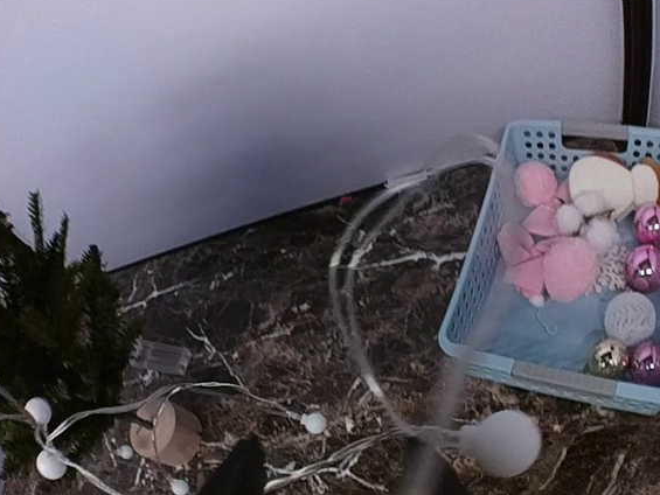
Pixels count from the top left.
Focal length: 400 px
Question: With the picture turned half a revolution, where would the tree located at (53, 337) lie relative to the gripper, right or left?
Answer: Right

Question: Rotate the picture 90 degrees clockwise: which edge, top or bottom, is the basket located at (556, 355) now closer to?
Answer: Bottom

